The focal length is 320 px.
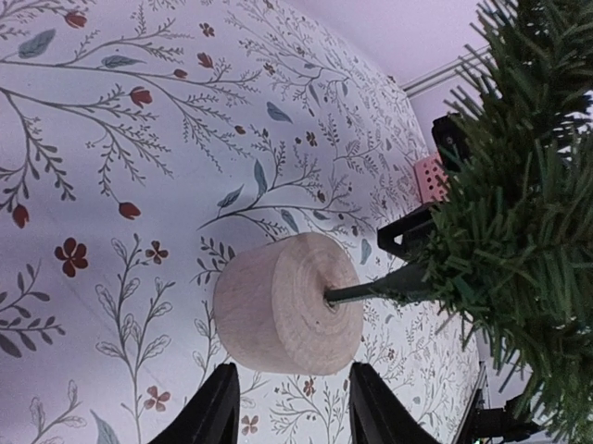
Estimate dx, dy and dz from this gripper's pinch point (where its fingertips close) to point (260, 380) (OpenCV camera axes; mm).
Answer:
(-21, 49, 83)

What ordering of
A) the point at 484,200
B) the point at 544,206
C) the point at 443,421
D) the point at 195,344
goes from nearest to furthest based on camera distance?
the point at 544,206 → the point at 484,200 → the point at 195,344 → the point at 443,421

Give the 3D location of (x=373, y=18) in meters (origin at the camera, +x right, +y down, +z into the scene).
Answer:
(0.140, -0.350, 0.467)

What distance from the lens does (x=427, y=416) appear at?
33.4cm

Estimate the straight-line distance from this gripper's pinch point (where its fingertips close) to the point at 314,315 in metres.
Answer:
0.065

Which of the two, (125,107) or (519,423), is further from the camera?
(519,423)

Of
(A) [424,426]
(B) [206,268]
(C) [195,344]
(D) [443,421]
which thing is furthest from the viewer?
(D) [443,421]

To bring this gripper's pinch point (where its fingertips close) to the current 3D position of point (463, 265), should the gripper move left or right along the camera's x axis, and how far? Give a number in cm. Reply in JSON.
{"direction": "right", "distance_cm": 6.5}

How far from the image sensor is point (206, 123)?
205mm

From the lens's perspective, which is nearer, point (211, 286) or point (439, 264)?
point (439, 264)

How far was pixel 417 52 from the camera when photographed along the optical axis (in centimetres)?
59.3

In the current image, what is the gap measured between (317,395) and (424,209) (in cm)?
17.3

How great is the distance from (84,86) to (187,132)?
0.239 feet

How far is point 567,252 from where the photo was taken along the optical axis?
0.073m

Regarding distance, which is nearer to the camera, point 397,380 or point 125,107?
point 125,107

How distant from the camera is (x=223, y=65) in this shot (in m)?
0.235

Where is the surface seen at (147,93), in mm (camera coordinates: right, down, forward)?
(-92, -78, 174)

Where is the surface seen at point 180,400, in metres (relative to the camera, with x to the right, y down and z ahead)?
(-0.058, 0.093, 0.136)

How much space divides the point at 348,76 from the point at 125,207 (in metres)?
0.396

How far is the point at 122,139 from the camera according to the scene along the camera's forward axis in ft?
0.507

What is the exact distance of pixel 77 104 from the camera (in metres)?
0.136

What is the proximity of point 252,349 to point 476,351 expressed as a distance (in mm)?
672

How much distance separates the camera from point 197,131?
197 millimetres

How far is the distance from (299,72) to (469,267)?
0.290 meters

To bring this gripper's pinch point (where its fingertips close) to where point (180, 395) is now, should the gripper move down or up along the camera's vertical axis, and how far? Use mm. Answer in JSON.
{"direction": "down", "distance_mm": 39}

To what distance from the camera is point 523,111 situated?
93 millimetres

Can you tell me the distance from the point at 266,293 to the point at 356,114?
1.082 feet
